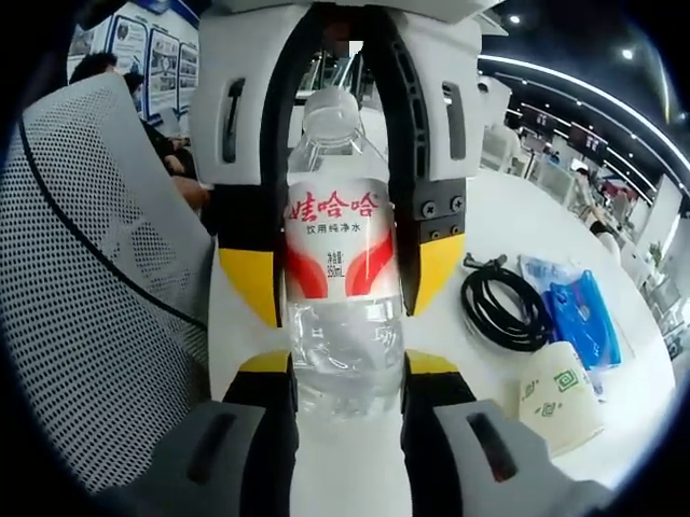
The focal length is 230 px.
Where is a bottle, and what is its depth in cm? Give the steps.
Location: (341, 271)
Endpoints: (287, 259), (394, 247)
Size in pixels = sqrt((394 - 287)^2 + (259 - 247)^2) = 108 px
Real size: about 4.2 cm
Depth = focal length * real size / size in pixels = 230 * 4.2 / 108 = 8.9 cm
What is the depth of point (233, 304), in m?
0.162
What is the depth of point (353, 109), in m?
0.087
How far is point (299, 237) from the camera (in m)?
0.084
